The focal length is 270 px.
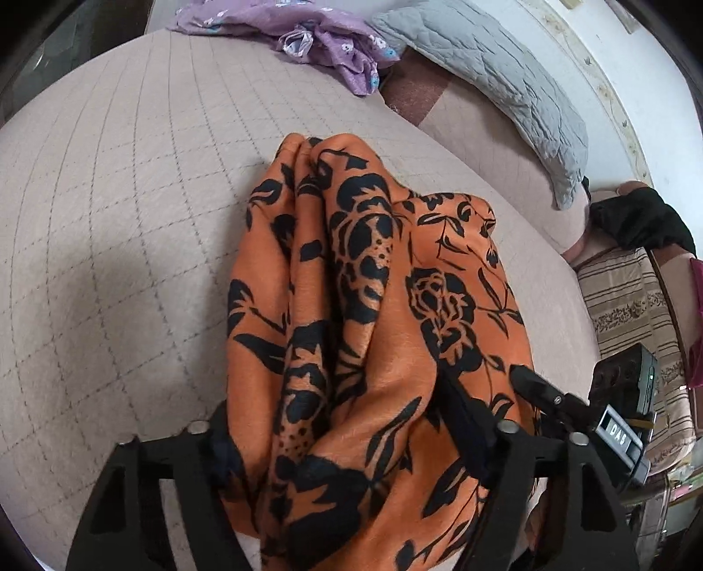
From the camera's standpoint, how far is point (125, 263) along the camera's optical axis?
10.6 cm

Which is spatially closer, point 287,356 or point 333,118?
point 287,356

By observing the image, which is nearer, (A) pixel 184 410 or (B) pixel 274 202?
(A) pixel 184 410

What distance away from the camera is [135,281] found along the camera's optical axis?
106 mm

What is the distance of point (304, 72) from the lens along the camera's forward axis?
0.988ft

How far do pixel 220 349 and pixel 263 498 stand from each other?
7.3cm

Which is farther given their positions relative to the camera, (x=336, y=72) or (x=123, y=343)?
(x=336, y=72)

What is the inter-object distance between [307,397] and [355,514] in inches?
1.61

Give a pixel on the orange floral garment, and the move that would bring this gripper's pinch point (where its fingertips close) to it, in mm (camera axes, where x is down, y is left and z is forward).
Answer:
(351,307), offset (-32, -1, -40)

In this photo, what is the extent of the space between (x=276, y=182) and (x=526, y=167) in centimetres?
63.3

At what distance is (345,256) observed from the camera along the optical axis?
0.317 ft

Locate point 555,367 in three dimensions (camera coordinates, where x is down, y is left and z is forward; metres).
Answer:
(0.104, -0.318, 0.317)

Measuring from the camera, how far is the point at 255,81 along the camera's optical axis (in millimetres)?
237

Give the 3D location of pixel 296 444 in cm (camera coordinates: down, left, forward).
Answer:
(4.7, 1.7, 7.7)

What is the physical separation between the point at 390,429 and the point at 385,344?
1.09 inches

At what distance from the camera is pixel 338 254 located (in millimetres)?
100

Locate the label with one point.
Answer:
[619, 431]

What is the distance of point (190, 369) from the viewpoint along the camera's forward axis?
0.106m

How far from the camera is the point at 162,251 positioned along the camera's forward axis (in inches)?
4.73
